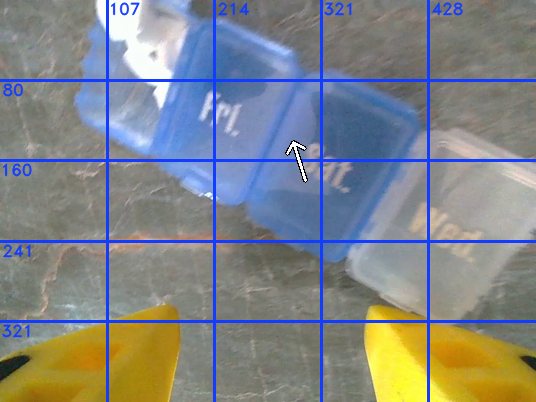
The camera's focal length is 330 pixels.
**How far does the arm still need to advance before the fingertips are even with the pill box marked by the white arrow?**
About 0.5 centimetres.

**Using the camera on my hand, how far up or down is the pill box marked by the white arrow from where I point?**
Shift 5.1 centimetres up to line up.

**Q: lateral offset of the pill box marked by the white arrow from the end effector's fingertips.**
It comes to 0.5 centimetres right.

